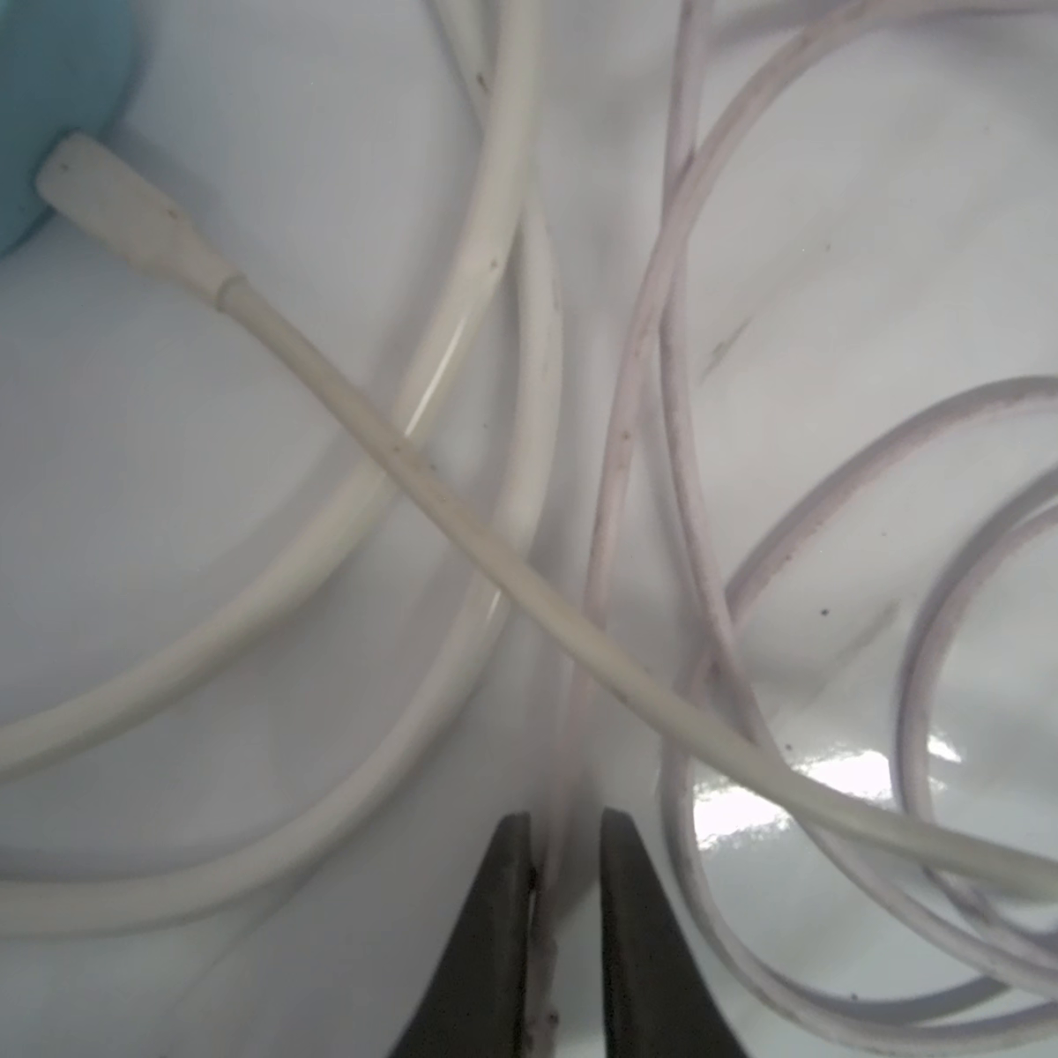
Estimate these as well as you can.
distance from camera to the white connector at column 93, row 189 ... 8.6 cm
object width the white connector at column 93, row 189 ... 1.1 cm
